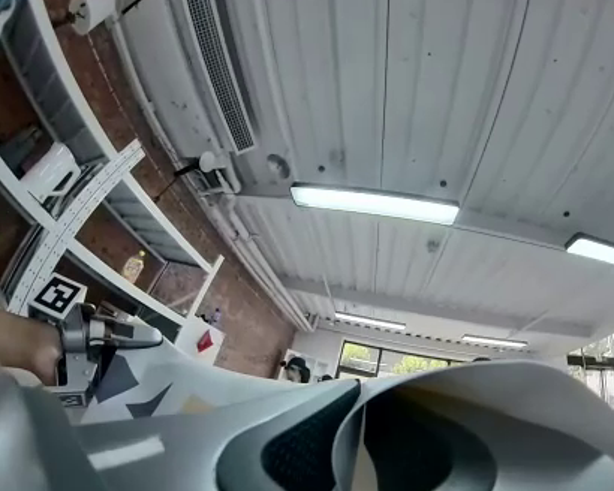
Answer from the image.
What's the camera depth reading for the spot at pixel [205, 160], in m? Number only.
Answer:
1.67
What depth does the camera see the spot at pixel [261, 138] at, in m? Number only.
Answer:
1.97
Let me know the depth of the spot at pixel [397, 138]. Give it in m. Number only.
Answer:
1.50
In this picture, how far from the camera is the spot at pixel [542, 277], in m? Number only.
Answer:
1.72
Under 4.1 metres from the camera, the spot at pixel [502, 247]?
Answer:
Yes
